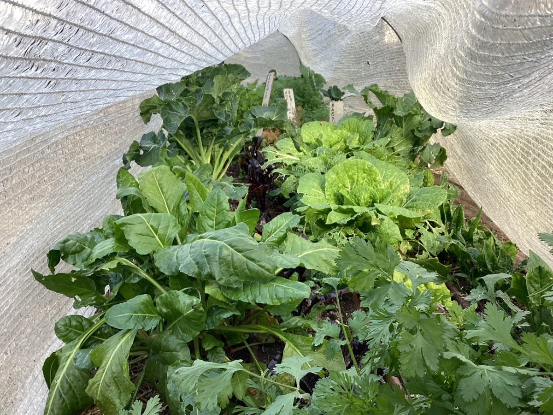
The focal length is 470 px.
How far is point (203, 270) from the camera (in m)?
0.81
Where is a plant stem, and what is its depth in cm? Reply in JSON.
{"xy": [346, 334], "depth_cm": 75.0}
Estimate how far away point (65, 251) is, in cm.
87.9
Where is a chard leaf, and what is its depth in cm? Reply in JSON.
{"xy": [219, 257], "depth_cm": 80.6}
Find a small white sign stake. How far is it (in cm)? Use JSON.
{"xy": [267, 94], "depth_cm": 199.2}
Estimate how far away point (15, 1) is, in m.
0.55
